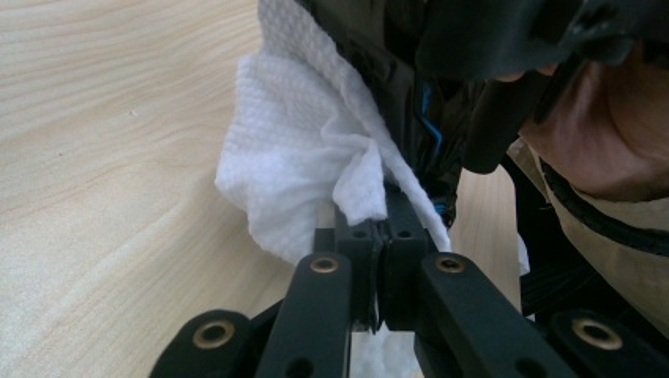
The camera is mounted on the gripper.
Pixel [191, 210] or pixel [300, 342]: which one is farther away from the camera? Answer: Pixel [191, 210]
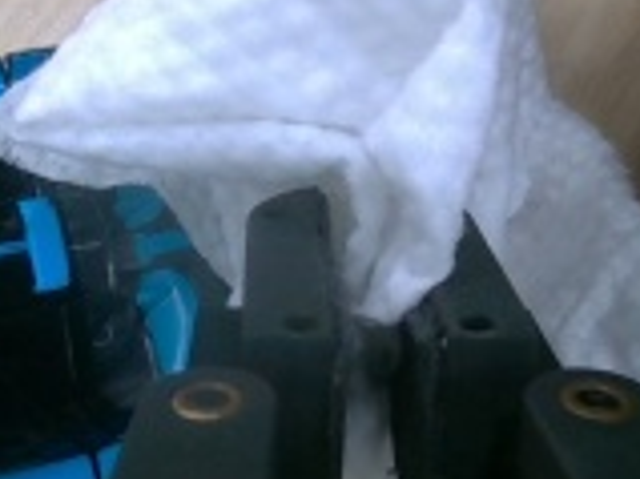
Pixel [2, 263] or pixel [621, 464]: which one is farther away from the camera? Answer: Pixel [2, 263]
